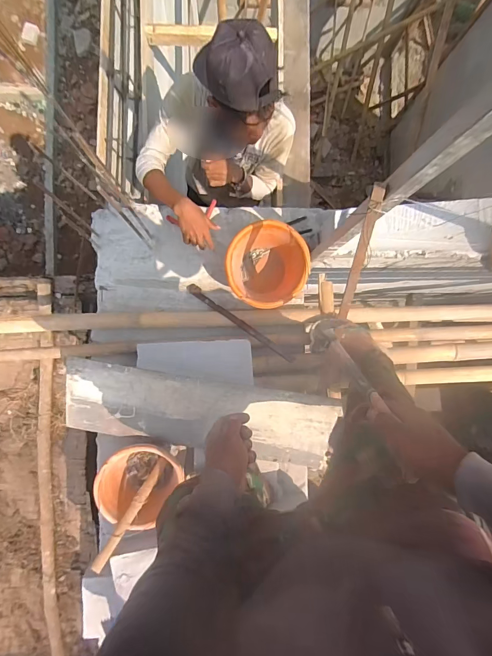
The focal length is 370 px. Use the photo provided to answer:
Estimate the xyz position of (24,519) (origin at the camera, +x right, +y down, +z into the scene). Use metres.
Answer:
(-1.070, 0.926, 1.748)

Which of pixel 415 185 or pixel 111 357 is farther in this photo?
pixel 111 357

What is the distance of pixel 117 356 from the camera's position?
121.3 cm

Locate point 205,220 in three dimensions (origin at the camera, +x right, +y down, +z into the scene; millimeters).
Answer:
(-125, -331, 1137)

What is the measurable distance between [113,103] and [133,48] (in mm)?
262

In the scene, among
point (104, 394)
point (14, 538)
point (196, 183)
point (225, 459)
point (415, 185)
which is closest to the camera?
point (225, 459)

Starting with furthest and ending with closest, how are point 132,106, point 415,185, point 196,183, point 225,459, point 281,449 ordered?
point 196,183 → point 132,106 → point 281,449 → point 415,185 → point 225,459

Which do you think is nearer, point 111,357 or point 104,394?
point 104,394

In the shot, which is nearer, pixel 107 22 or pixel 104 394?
pixel 104 394

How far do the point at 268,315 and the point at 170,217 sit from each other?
48.0 cm

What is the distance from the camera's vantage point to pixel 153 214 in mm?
1272

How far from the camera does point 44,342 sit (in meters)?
1.641

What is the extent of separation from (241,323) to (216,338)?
115 millimetres

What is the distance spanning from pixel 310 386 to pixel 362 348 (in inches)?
8.30

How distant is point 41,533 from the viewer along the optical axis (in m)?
1.644

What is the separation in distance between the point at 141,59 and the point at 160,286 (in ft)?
2.913

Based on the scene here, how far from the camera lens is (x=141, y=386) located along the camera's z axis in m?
1.041

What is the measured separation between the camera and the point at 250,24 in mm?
827

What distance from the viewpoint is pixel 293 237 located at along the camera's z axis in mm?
1122

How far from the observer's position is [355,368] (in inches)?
45.51

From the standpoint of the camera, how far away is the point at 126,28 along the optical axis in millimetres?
1388

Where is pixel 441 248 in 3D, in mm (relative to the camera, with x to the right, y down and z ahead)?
(660, -266, 1241)

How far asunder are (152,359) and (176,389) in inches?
5.71
